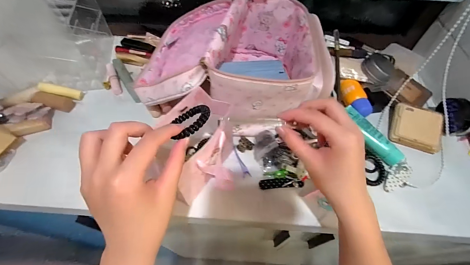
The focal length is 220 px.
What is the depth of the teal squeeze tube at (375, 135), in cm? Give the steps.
Edges: (345, 108), (404, 161)
Actual size ≈ 13.8 cm
Apparent size = √((404 - 345)² + (161 - 108)²) = 79 px
Depth = focal length × actual size / apparent size = 220 × 13.8 / 79 = 38.4 cm
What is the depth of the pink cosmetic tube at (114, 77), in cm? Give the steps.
Edges: (108, 63), (118, 95)
Actual size ≈ 7.0 cm
Apparent size = √((118 - 108)² + (95 - 63)²) = 34 px
Depth = focal length × actual size / apparent size = 220 × 7.0 / 34 = 45.3 cm
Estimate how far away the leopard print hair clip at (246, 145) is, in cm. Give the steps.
Edges: (238, 140), (251, 150)
Actual size ≈ 2.9 cm
Apparent size = √((251 - 238)² + (150 - 140)²) = 16 px
Depth = focal length × actual size / apparent size = 220 × 2.9 / 16 = 39.9 cm
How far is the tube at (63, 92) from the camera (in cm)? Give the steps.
Edges: (37, 84), (83, 96)
Actual size ≈ 9.1 cm
Apparent size = √((83 - 37)² + (96 - 84)²) = 48 px
Depth = focal length × actual size / apparent size = 220 × 9.1 / 48 = 41.7 cm
